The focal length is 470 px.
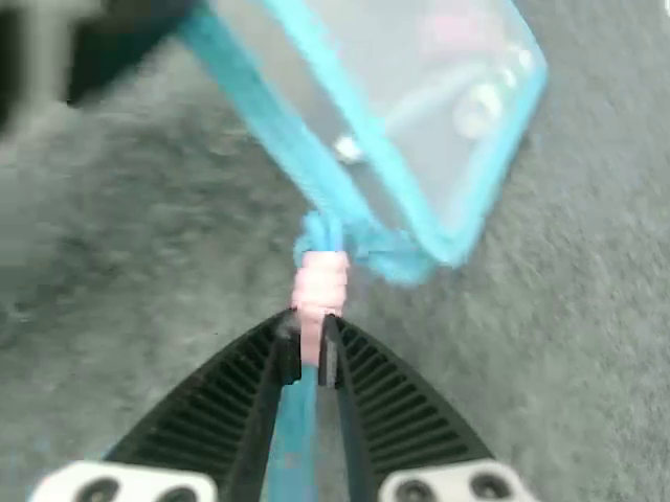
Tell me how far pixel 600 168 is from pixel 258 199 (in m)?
0.23

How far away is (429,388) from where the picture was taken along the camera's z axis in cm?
10.1

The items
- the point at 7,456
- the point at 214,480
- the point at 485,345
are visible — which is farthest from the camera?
the point at 485,345

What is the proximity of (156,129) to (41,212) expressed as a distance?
6.2cm

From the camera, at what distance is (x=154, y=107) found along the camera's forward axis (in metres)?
0.22

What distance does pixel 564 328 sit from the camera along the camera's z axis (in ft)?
0.92

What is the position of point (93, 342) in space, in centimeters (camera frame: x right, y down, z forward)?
(-10.9, 3.9, 20.5)

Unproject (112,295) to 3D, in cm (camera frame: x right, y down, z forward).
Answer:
(-10.3, 1.9, 20.9)

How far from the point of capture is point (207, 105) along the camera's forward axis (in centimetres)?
23.1

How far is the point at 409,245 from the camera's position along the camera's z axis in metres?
0.20

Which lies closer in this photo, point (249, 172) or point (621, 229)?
point (249, 172)

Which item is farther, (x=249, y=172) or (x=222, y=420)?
(x=249, y=172)

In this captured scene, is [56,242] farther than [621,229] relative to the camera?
No

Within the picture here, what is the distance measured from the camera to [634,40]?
338 mm

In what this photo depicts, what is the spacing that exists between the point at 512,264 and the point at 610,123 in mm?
135

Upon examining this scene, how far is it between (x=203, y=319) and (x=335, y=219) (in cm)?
8.8

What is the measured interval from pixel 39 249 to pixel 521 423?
0.26m

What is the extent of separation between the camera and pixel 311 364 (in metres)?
0.14

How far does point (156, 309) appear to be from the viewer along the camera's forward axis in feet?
0.70

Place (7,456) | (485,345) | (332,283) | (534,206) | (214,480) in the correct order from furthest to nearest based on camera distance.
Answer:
(534,206) > (485,345) > (7,456) > (332,283) > (214,480)

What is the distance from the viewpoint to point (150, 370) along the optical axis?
0.21 meters

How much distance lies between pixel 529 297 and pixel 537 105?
0.12 meters

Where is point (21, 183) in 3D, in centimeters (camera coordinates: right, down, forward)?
(-14.0, -2.9, 20.4)
